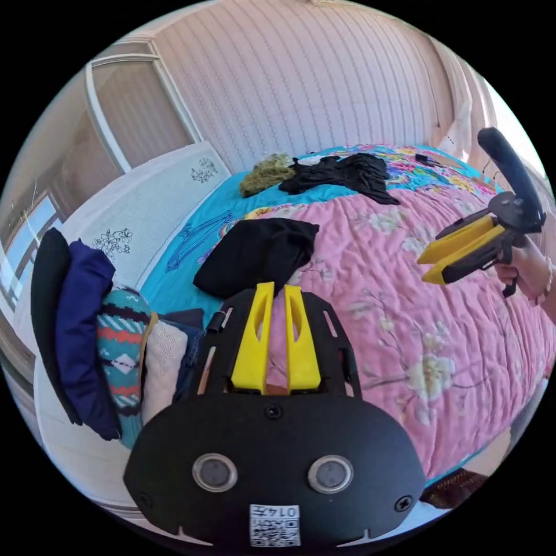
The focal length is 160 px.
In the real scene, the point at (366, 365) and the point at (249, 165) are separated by 2.401 m, point to point.
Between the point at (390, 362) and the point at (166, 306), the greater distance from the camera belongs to the point at (166, 306).
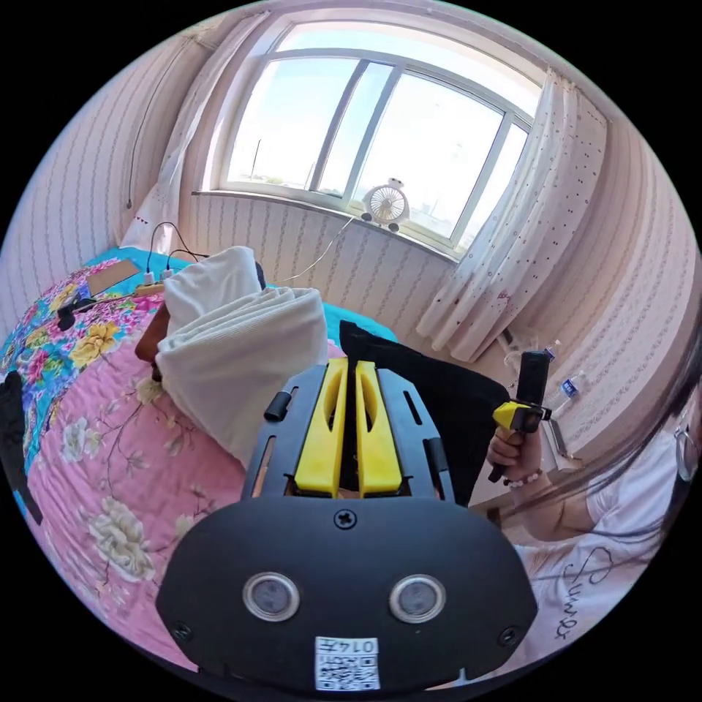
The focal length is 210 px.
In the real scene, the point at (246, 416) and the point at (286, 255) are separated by 1.731 m, point to point.
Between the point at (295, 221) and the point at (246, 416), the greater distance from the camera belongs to the point at (295, 221).
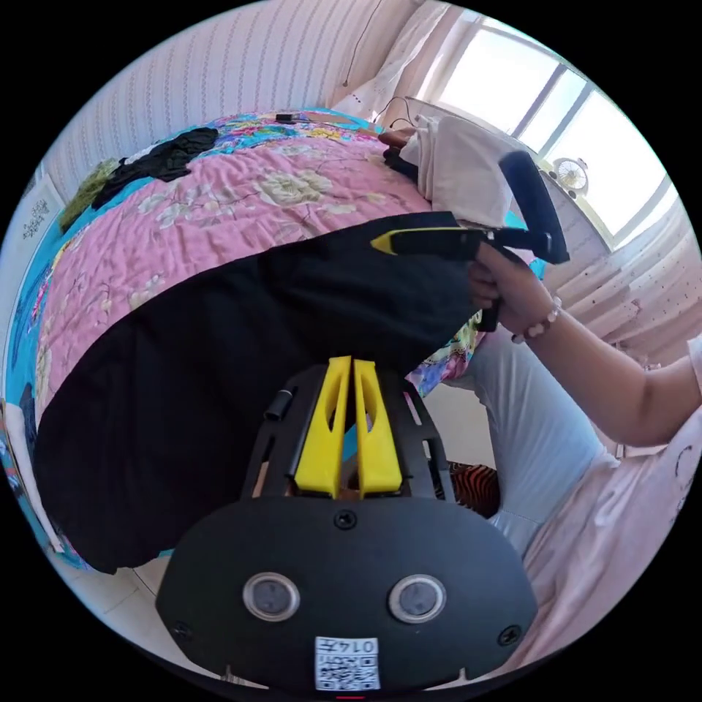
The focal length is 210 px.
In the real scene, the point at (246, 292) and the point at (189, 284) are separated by 0.117 m, point to point.
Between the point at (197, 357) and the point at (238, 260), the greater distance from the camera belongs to the point at (238, 260).
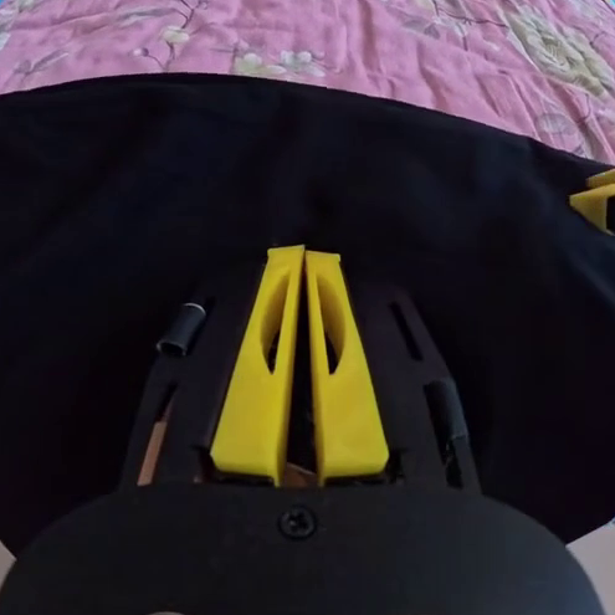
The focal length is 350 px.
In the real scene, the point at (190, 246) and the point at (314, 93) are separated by 0.159 m, point to point.
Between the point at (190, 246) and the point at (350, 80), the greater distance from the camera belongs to the point at (350, 80).
